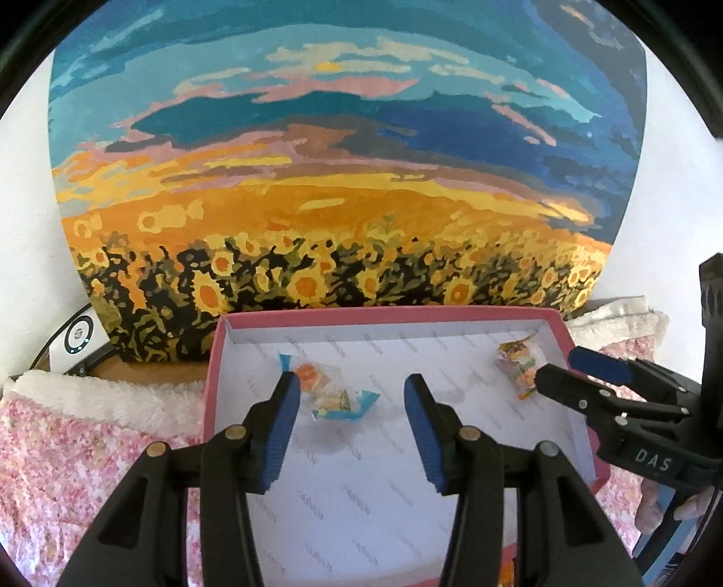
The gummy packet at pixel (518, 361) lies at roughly 17.9 centimeters from the camera.
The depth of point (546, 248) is 18.4 centimeters.
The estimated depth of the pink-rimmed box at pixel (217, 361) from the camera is 14.5 centimeters.
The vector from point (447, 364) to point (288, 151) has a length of 17.3 centimeters.
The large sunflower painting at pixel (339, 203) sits 13.7 centimeters from the camera.
